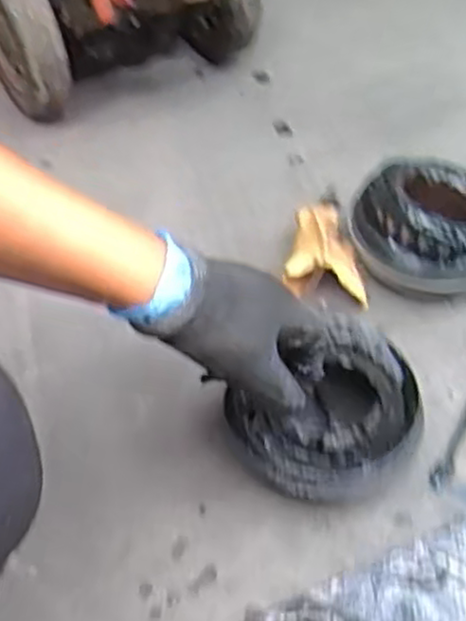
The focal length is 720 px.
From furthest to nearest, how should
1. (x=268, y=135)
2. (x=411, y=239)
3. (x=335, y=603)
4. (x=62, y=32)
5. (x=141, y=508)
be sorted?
(x=268, y=135)
(x=62, y=32)
(x=411, y=239)
(x=141, y=508)
(x=335, y=603)

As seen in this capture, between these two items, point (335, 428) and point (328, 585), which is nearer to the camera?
point (328, 585)

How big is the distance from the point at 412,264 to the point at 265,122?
33.0cm

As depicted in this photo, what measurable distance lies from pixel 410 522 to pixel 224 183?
18.01 inches

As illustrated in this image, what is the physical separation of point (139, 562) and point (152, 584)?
0.020 metres

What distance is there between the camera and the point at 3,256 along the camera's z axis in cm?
37.8

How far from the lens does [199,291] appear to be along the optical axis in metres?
0.403

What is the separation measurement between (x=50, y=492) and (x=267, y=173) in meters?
0.452

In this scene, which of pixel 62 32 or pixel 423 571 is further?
pixel 62 32

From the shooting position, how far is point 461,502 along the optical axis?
59.6 cm

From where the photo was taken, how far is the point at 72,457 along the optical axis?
0.616 meters

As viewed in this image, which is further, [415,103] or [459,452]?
[415,103]

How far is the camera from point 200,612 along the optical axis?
0.538 m

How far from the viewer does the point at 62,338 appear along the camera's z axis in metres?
0.674

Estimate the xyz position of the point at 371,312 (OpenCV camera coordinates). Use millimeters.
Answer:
(142, 3, 724)

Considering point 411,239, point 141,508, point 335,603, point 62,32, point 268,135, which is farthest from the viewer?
point 268,135

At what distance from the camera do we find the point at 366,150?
0.924 m

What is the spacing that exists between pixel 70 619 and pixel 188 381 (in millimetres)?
224

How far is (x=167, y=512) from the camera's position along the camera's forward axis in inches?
23.34

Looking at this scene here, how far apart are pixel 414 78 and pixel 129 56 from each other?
0.388 meters

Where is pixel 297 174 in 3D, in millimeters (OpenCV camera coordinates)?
(78, -160, 850)

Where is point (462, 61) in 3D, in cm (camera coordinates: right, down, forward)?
(31.6, -34.3, 97.6)

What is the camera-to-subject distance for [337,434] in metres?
0.601
